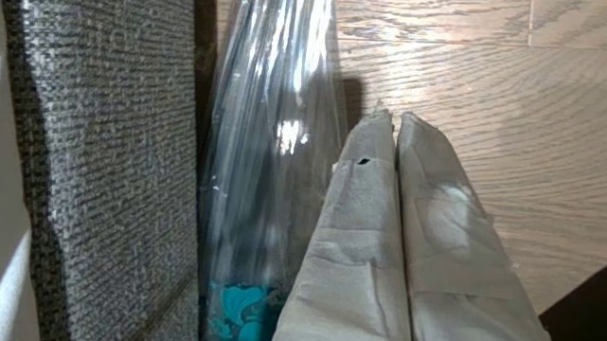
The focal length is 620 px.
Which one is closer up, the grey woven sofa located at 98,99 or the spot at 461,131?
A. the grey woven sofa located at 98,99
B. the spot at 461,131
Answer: A
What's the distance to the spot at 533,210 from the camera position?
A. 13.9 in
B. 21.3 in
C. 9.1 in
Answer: B
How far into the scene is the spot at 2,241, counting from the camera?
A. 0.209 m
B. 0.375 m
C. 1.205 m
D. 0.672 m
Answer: A
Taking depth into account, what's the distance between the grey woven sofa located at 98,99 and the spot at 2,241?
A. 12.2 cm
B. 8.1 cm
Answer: B
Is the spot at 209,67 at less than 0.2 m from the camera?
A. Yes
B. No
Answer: B
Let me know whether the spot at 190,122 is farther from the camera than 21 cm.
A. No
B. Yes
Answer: B
